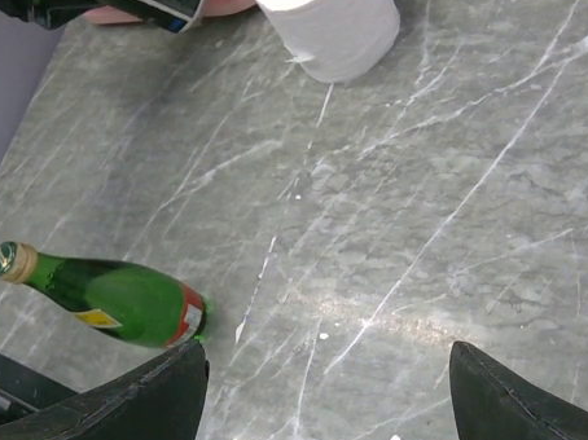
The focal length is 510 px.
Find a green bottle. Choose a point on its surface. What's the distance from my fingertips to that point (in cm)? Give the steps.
Where the fingertips would meet: at (325, 354), depth: about 14.9 cm
Green bottle: at (134, 303), depth: about 41.3 cm
Forward = object depth - fingertip depth = 41.3 - 14.9 = 26.4 cm
Right of the fingertips: about -16.6 cm
Down from the fingertips: about -0.8 cm
Distance = sqrt(forward^2 + right^2 + down^2) = sqrt(26.4^2 + (-16.6)^2 + (-0.8)^2) = 31.2 cm
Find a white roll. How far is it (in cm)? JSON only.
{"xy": [338, 29], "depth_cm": 45.2}
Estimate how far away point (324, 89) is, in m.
0.520
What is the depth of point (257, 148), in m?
0.533
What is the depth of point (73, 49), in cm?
73.4
